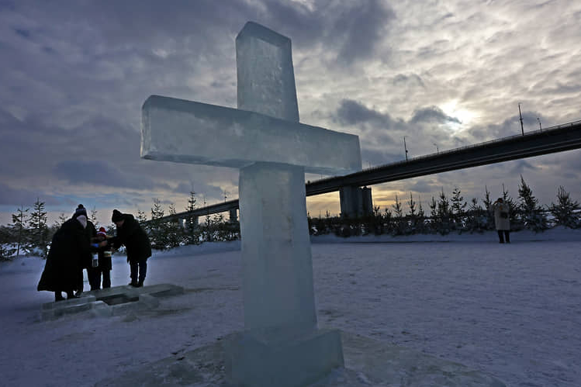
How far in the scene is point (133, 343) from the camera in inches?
124

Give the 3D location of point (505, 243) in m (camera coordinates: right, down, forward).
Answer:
(7.89, 1.85, 10.81)

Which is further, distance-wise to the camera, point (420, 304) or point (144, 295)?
point (144, 295)

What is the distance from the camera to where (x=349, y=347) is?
6.92ft

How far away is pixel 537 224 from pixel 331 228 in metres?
11.2

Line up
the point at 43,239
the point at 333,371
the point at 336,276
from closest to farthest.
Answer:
the point at 333,371 → the point at 336,276 → the point at 43,239

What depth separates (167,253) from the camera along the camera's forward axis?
15.0 meters

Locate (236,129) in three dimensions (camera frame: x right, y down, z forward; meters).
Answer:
(-0.29, -0.34, 1.65)

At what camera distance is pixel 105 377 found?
2.37 metres

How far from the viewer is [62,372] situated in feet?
8.32

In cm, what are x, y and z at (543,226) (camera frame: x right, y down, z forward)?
(1083, 140, 1258)

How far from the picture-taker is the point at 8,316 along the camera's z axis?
4.76 meters

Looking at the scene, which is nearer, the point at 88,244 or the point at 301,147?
the point at 301,147

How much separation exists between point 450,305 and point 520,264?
3936mm

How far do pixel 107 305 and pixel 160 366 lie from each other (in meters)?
3.50

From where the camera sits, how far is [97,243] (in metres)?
6.09

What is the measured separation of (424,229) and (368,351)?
50.9ft

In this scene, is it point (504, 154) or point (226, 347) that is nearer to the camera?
point (226, 347)

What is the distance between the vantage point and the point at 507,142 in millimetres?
23888

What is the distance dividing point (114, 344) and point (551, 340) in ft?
13.4

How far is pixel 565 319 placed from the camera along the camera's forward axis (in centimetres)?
292

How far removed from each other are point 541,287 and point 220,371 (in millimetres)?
4740

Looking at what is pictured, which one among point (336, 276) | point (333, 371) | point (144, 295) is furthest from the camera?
point (336, 276)
